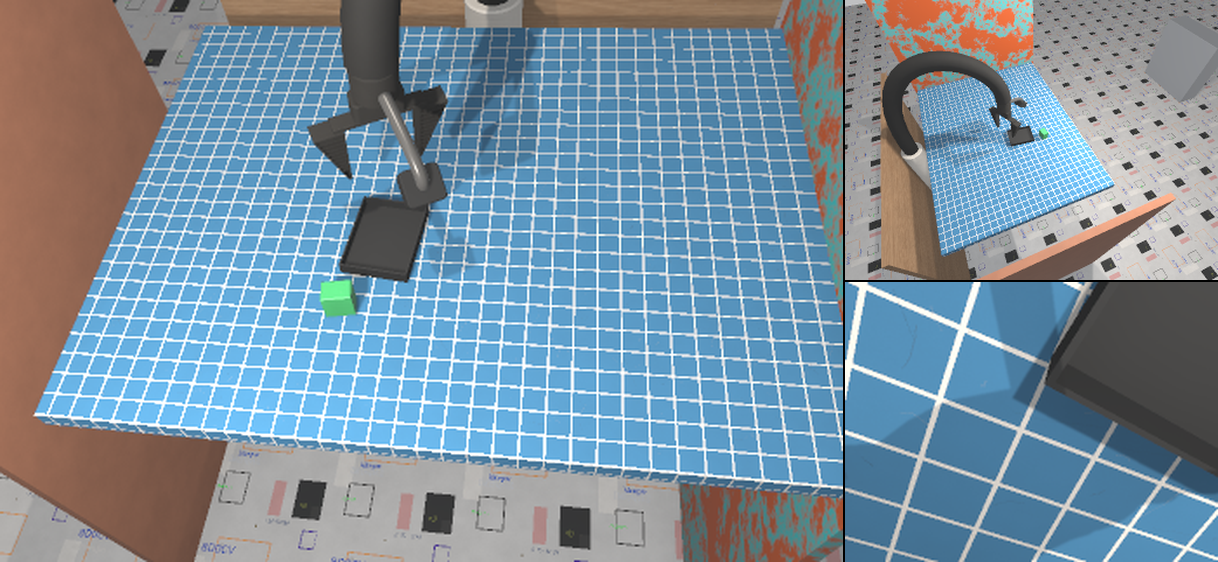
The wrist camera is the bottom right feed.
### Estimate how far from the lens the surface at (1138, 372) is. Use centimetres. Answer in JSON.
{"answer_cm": 14.6}

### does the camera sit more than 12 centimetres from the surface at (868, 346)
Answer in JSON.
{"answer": true}

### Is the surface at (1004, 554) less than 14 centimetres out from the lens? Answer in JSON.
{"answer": false}

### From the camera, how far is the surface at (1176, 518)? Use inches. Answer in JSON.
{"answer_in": 7.1}

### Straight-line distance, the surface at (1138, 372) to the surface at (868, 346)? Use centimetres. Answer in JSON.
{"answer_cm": 7.8}

